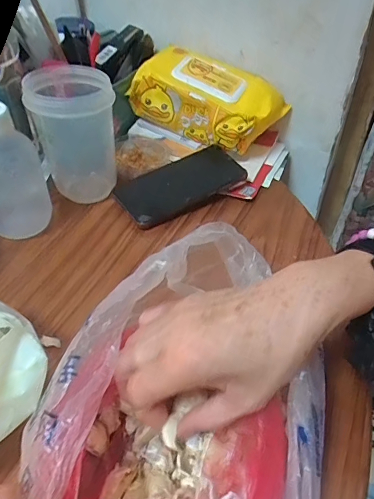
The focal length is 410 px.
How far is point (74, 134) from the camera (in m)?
0.446
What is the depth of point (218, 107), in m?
0.545
